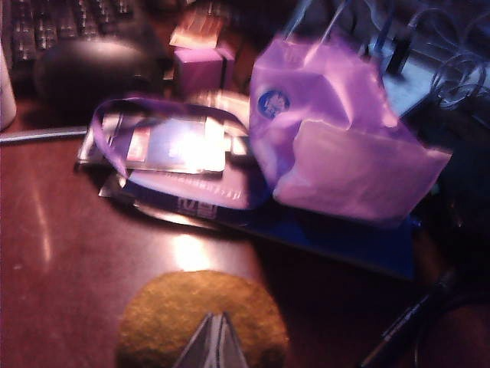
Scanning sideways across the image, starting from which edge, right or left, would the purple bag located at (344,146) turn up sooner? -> right
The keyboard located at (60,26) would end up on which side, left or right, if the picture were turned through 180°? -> right
